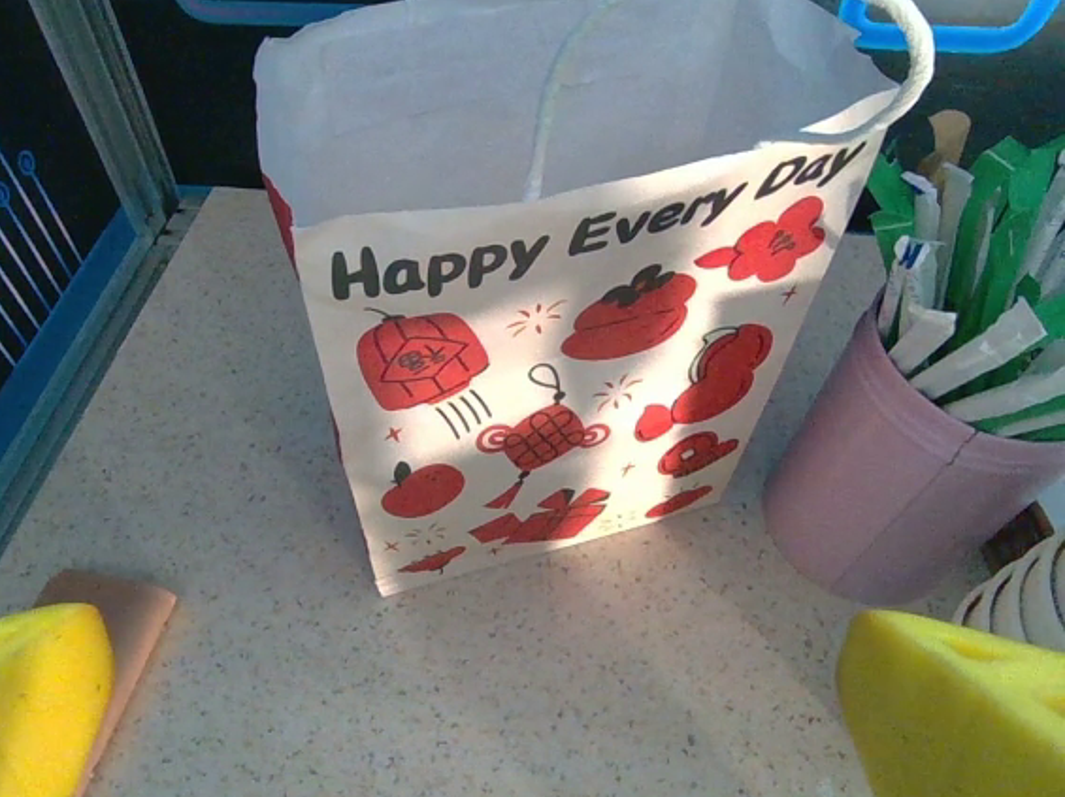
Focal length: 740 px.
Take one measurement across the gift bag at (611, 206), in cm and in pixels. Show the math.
Real size ≈ 19.9 cm
Edges: (304, 291), (882, 133)
Size in the image = √((882 − 304)² + (291 − 133)²) = 599 px
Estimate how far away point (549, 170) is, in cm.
35.6
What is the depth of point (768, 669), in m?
0.378
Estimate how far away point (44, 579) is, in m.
0.416
